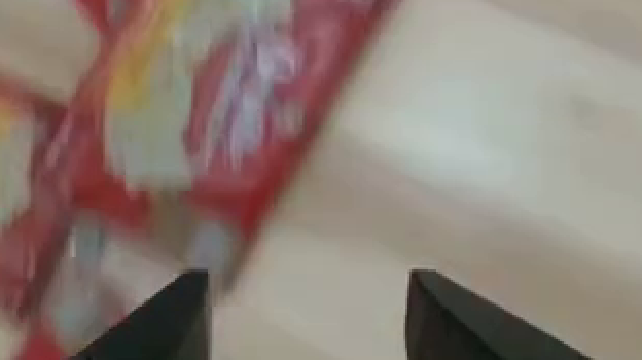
Q: Along the viewing direction, how far away is the spot at column 81, row 344? Answer in a sentence.
A: The camera is separated from the spot at column 81, row 344 by 27.9 cm.
Q: How far off is the spot at column 313, row 291 from whoever took this picture? Answer in a sentence.
A: Judging by eye, the spot at column 313, row 291 is 25.9 cm from the camera.
Q: I want to know how far the spot at column 48, row 315 is from the camera. Answer in a sentence.
A: The camera's distance to the spot at column 48, row 315 comes out to 28.6 cm.
Q: From where this photo was taken, how far away is the spot at column 330, row 48? Answer in a sentence.
A: The image puts the spot at column 330, row 48 at a depth of 27.8 cm.
Q: Report the depth value at the spot at column 208, row 70. Answer in a sentence.
A: From the viewpoint of this photo, the spot at column 208, row 70 is 29.1 cm away.
Q: Please tell me the depth of the spot at column 161, row 243 as seen from the camera. Answer in a sentence.
A: The spot at column 161, row 243 is at a depth of 27.9 cm.
Q: The spot at column 313, row 291 is how far from the spot at column 208, row 70? Answer in a sentence.
A: distance from the spot at column 208, row 70 to the spot at column 313, row 291 is roughly 10.7 cm
Q: What's the range from the camera to the spot at column 441, row 239? Answer in a sentence.
A: In camera coordinates, the spot at column 441, row 239 has a depth of 25.2 cm.
